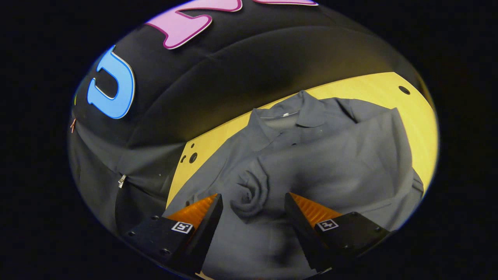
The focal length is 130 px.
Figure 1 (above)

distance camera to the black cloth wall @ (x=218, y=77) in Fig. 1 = 11 inches
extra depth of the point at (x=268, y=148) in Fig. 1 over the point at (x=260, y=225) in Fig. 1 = 4 inches
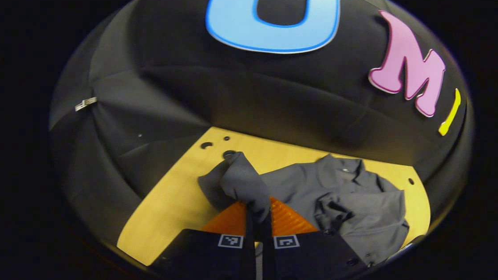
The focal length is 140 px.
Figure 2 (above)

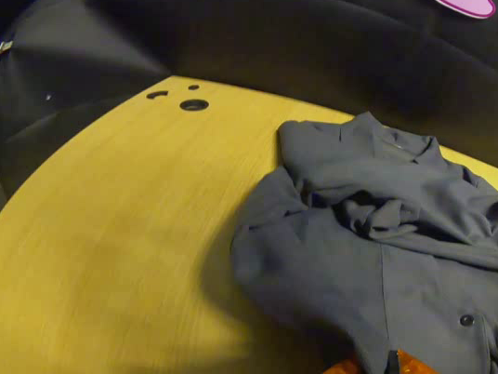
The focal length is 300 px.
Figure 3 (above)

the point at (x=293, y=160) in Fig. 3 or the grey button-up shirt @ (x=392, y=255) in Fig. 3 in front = the grey button-up shirt @ (x=392, y=255) in Fig. 3
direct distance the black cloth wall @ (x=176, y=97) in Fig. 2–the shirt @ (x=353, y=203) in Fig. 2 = 26 inches
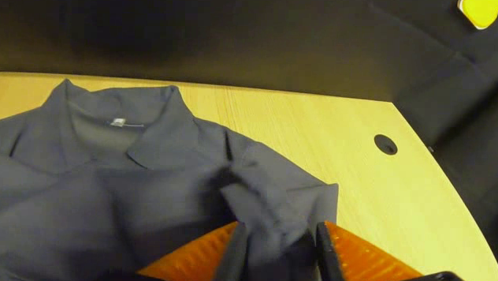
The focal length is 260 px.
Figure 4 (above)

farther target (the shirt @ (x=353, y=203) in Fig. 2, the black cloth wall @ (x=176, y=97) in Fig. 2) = the black cloth wall
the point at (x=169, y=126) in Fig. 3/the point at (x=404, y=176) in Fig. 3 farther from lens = the point at (x=169, y=126) in Fig. 3
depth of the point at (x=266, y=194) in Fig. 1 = 9 inches
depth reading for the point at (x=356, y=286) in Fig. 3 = 9 inches
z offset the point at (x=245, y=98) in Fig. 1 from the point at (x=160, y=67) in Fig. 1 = 7 inches
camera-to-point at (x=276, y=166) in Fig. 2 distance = 16 inches
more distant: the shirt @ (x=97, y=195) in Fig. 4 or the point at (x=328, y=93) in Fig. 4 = the point at (x=328, y=93) in Fig. 4
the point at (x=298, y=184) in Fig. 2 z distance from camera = 14 inches
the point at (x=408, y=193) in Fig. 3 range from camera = 13 inches
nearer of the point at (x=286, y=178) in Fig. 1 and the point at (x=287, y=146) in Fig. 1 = the point at (x=286, y=178) in Fig. 1
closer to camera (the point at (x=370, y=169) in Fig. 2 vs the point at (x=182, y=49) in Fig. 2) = the point at (x=182, y=49) in Fig. 2
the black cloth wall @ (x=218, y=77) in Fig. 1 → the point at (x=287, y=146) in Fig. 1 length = 10 inches
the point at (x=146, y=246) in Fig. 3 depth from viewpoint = 12 inches
